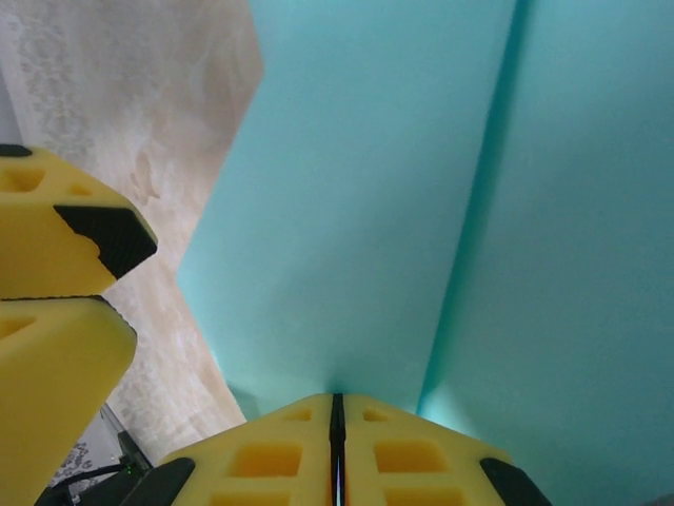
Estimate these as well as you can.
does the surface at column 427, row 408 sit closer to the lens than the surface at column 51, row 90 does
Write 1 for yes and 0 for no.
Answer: 1
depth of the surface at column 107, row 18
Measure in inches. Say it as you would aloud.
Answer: Eight inches
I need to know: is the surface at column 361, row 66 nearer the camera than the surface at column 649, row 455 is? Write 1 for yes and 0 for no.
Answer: 0
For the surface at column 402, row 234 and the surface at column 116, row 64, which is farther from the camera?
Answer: The surface at column 116, row 64
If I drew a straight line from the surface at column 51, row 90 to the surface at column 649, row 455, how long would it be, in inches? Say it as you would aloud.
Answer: Eighteen inches
